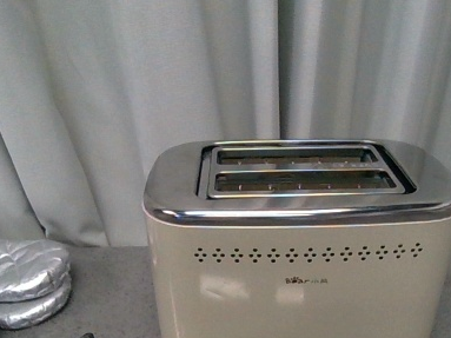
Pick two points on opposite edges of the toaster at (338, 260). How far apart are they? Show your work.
Physical size ≈ 23.4 cm
Edges: (151, 260), (448, 260)
Size in pixels = 448 - 151 = 297 px
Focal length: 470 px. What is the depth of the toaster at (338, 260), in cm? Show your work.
Depth = focal length × physical size / size in pixels = 470 × 23.4 / 297 = 37.0 cm
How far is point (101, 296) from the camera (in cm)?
54.3
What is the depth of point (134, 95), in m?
0.533
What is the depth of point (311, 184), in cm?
38.0
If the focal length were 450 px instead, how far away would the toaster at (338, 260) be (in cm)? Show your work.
Depth = focal length × physical size / size in pixels = 450 × 23.4 / 297 = 35.5 cm
